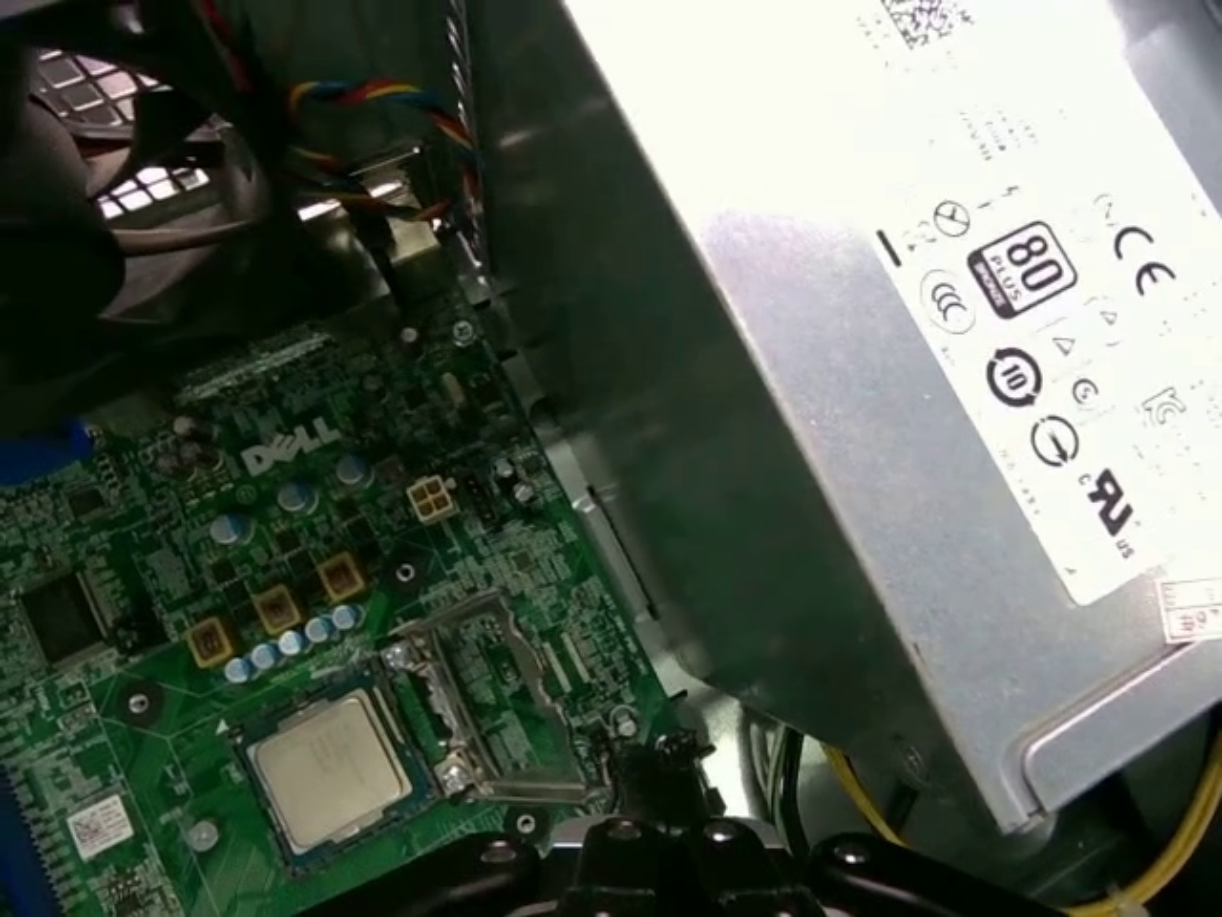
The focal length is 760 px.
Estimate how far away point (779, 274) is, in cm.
8.3
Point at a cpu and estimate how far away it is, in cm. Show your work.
Pixel: (327, 767)
Edges: (300, 711), (358, 833)
Size in the image = sqrt((358 - 300)**2 + (833 - 711)**2) = 135 px
Physical size ~ 3.5 cm
Depth = focal length * physical size / size in the image = 760 * 3.5 / 135 = 19.7 cm
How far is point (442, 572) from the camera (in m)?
0.21
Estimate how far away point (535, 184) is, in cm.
13.1
